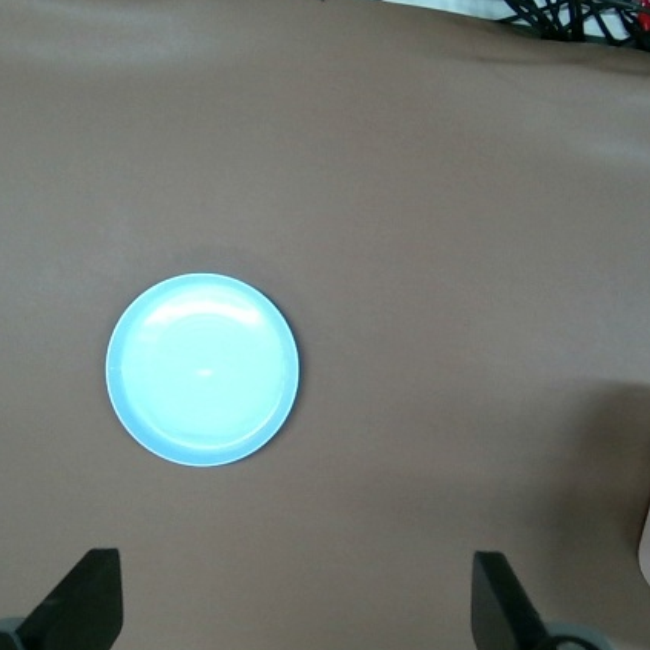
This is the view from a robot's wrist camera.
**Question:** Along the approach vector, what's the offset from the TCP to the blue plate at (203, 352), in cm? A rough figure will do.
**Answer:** 42

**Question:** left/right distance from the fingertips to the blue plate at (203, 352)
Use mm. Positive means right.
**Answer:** -117

